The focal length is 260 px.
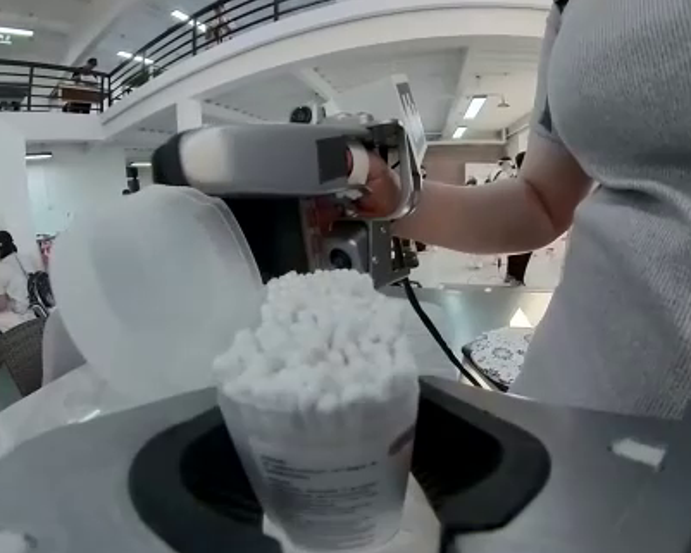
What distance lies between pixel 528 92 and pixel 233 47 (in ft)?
14.47

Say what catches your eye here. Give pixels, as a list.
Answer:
- cotton swab container [316,448]

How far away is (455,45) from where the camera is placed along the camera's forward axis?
5.971 ft

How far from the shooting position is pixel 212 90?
253.0 cm

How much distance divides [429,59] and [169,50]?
389.6 cm

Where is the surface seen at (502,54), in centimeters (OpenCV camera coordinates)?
(191.4, -258.4, 217.1)

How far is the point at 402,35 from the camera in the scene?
177.2 centimetres

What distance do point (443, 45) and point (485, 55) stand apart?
96.0cm

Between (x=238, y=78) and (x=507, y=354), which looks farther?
(x=238, y=78)

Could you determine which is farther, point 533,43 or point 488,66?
point 488,66

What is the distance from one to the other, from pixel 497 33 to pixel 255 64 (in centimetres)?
247.8

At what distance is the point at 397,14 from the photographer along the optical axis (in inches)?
66.67

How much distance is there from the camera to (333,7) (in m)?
1.75

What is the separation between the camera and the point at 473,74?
9.135 feet

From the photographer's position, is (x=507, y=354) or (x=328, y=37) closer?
(x=507, y=354)

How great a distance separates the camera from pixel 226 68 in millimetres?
2307

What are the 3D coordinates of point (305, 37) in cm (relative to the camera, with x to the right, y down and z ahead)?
(-38.9, -242.1, 198.1)

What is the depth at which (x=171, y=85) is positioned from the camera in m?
2.56
